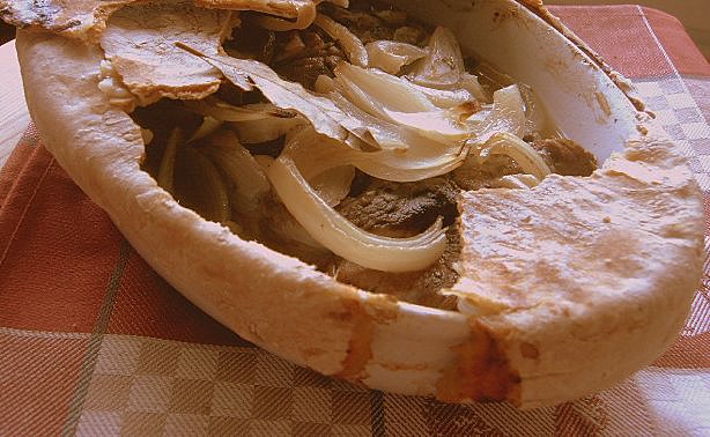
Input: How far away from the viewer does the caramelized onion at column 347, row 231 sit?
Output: Roughly 451 millimetres
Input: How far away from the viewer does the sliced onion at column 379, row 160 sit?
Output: Roughly 486 millimetres
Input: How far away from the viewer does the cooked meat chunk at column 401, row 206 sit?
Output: Roughly 480 millimetres
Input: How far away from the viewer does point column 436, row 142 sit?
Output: Roughly 497 millimetres
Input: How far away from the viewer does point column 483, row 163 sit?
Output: Roughly 506 millimetres
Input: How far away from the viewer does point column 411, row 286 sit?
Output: Roughly 451 millimetres
